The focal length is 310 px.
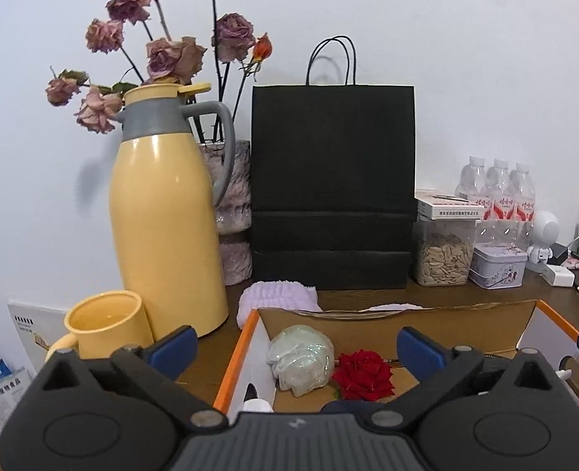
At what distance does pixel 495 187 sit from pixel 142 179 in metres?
0.603

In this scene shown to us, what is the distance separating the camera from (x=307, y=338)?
269mm

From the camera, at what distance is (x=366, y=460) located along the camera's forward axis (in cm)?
4.4

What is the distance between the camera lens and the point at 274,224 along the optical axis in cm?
47.9

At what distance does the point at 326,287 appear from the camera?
19.32 inches

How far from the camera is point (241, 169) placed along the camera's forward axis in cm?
47.3

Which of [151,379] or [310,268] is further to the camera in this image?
[310,268]

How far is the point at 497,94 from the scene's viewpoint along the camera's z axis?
1.571 feet

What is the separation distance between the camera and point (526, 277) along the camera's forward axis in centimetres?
47.8

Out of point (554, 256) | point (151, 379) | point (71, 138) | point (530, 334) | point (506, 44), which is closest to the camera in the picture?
point (151, 379)

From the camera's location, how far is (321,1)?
465mm

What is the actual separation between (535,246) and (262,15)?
0.744m

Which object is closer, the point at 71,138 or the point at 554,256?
the point at 554,256

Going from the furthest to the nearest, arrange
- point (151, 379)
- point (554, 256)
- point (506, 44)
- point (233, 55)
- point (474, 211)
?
point (554, 256), point (506, 44), point (474, 211), point (233, 55), point (151, 379)

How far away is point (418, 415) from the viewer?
0.057 m

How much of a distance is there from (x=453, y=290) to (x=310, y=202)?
0.284 metres

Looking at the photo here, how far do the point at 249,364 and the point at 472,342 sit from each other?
242 millimetres

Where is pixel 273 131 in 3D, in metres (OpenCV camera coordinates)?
(-0.025, -0.157, 0.447)

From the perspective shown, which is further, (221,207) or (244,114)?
(244,114)

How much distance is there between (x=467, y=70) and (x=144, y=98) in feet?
1.890

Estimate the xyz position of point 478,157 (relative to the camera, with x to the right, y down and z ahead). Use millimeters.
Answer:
(357, -155, 490)

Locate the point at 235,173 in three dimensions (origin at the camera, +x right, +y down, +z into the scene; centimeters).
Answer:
(-8.4, -9.6, 46.5)

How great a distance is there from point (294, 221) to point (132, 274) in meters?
0.252
